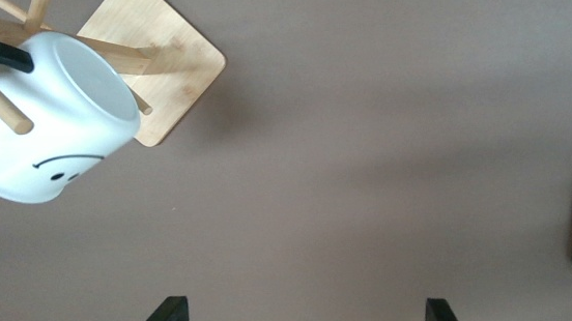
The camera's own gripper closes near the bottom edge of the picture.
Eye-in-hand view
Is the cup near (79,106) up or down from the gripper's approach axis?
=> Up.
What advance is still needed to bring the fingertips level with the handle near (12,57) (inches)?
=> 2.3 in.
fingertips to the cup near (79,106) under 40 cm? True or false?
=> True.
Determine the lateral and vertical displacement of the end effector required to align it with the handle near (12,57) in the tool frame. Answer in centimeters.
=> Left 16.1 cm, up 11.7 cm.
